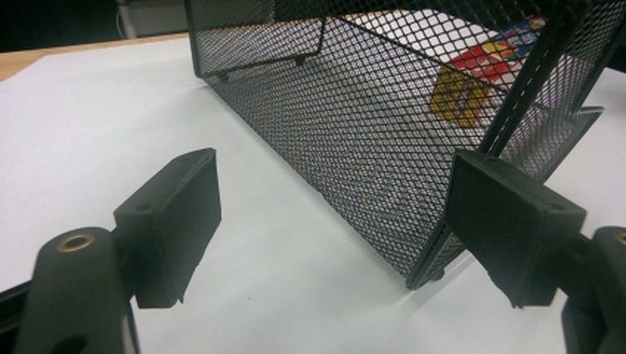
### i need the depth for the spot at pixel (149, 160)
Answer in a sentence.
The photo places the spot at pixel (149, 160) at a depth of 25.3 centimetres.

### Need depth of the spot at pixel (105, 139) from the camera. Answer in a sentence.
The spot at pixel (105, 139) has a depth from the camera of 26.8 centimetres.

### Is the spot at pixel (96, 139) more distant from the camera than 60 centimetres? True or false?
False.

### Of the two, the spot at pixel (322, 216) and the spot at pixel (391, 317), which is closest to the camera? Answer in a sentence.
Comparing the spot at pixel (322, 216) and the spot at pixel (391, 317), the smaller distance from the camera belongs to the spot at pixel (391, 317).

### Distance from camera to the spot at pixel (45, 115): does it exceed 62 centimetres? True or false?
False.

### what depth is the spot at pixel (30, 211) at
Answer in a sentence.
The spot at pixel (30, 211) lies at roughly 20.4 centimetres from the camera.

